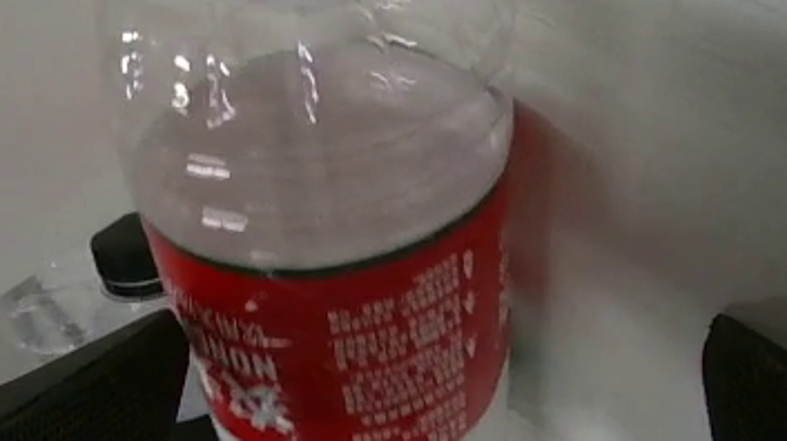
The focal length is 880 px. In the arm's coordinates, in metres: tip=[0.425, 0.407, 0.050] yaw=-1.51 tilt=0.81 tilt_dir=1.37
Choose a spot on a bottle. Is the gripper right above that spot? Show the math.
Bottle: at (335, 326)
Where the gripper would land: (443, 324)
Offset right in the picture: about -0.001 m
Offset up in the picture: about 0.013 m
Picture right, in the arm's axes = (cos(yaw), sin(yaw)) = (cos(-1.51), sin(-1.51)) = (0.061, -0.998)
Picture up, in the arm's axes = (-sin(yaw), cos(yaw)) = (0.998, 0.061)
Move = offset right * picture right + offset up * picture up = -0.001 * (0.061, -0.998) + 0.013 * (0.998, 0.061) = (0.013, 0.002) m
New position = tip + move = (0.425, 0.407) + (0.013, 0.002) = (0.438, 0.409) m
Distance to move = sqrt(0.013^2 + 0.002^2) = 0.013 m
Lined up (within 0.02 m)? 0.013 < 0.02, so yes
